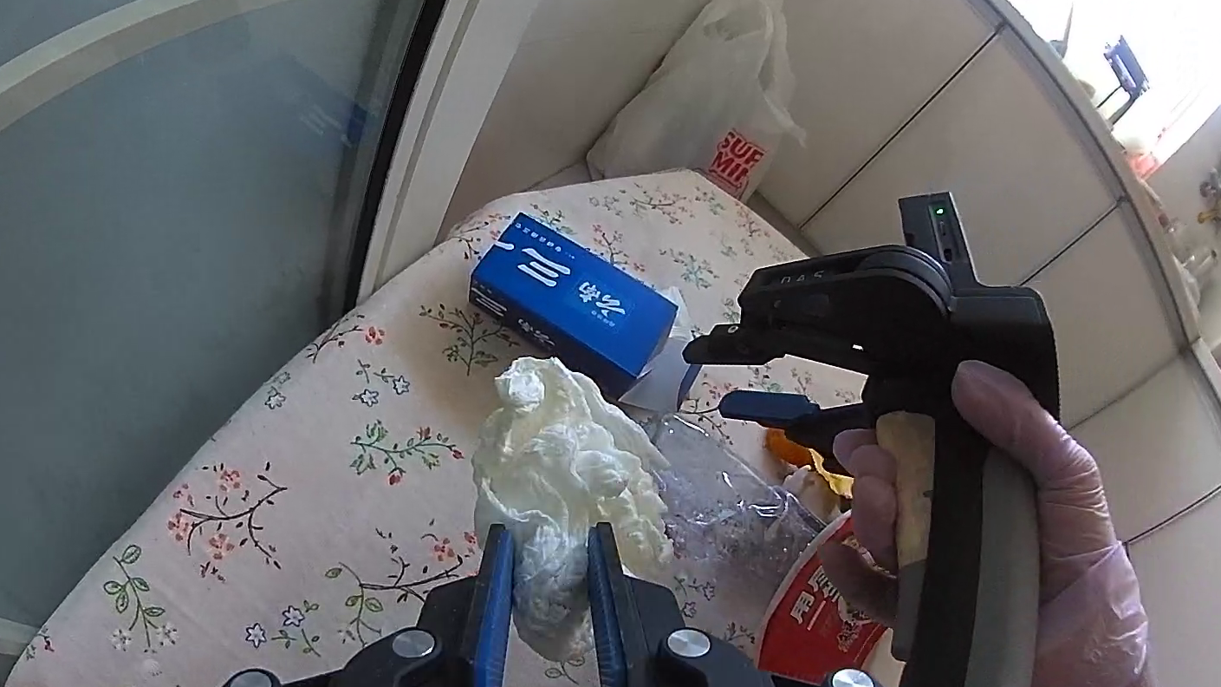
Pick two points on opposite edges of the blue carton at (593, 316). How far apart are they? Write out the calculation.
Physical size ≈ 10.7 cm
Opposite edges: (491, 247), (654, 358)
Size in the image = √((654 − 491)² + (358 − 247)²) = 197 px
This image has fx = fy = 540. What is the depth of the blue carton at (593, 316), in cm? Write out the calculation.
Distance from the camera = focal length × physical size ÷ size in the image = 540 × 10.7 ÷ 197 = 29.3 cm
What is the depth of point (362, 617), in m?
0.208
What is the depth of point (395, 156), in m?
0.210
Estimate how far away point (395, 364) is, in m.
0.269
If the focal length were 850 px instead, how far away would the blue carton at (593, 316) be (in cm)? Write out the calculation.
Distance from the camera = focal length × physical size ÷ size in the image = 850 × 10.7 ÷ 197 = 46.2 cm
